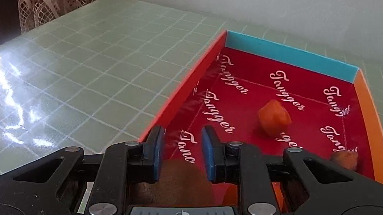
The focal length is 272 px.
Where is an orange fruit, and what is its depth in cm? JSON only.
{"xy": [274, 117], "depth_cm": 22.1}
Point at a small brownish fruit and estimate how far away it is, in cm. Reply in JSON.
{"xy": [345, 159], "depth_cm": 17.3}
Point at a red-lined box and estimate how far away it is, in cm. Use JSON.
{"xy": [371, 106], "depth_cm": 19.3}
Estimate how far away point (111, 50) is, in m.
0.345
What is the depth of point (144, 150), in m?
0.099
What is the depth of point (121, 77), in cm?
29.6
